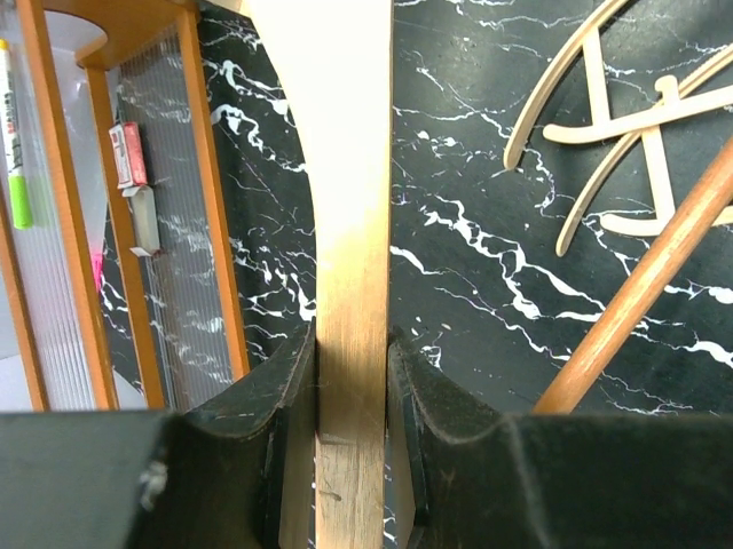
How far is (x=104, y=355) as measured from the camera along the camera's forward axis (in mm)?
340

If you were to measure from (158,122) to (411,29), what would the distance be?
308mm

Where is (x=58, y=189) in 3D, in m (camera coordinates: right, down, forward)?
(-0.219, -0.065, 0.325)

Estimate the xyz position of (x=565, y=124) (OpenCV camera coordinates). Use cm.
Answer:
(13.2, -9.8, 28.5)

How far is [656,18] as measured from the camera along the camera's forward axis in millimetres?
251

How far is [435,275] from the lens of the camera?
1.150 ft

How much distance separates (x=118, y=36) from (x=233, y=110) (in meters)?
0.14

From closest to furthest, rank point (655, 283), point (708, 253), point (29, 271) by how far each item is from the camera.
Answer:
1. point (655, 283)
2. point (708, 253)
3. point (29, 271)

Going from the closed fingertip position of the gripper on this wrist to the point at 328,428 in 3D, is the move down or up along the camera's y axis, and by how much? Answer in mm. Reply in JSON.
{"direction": "down", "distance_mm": 20}

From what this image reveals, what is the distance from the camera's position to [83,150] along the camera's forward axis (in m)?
0.55

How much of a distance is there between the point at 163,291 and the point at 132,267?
0.05 metres

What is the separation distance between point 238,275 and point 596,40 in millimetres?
363

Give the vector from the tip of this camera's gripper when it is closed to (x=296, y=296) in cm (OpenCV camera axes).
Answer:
(-5.8, 0.0, 28.2)

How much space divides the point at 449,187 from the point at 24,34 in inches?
12.67

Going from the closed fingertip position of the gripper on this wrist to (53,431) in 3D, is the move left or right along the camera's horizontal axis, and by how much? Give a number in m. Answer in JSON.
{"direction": "left", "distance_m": 0.021}

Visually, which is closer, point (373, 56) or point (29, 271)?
point (373, 56)

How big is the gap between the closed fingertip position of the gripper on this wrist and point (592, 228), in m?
0.21

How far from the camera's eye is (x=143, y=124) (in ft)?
1.66

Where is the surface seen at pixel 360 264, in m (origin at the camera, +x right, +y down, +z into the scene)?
(0.001, -0.003, 0.112)

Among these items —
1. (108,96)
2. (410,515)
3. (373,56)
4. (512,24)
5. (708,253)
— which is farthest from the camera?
(108,96)

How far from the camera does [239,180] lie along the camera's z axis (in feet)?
1.46

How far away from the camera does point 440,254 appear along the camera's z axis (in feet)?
1.13

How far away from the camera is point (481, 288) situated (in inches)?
13.12

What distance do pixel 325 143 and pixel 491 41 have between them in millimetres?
253

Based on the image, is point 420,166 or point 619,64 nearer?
point 619,64

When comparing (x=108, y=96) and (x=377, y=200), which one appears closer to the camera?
(x=377, y=200)

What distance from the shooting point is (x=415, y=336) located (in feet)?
1.21
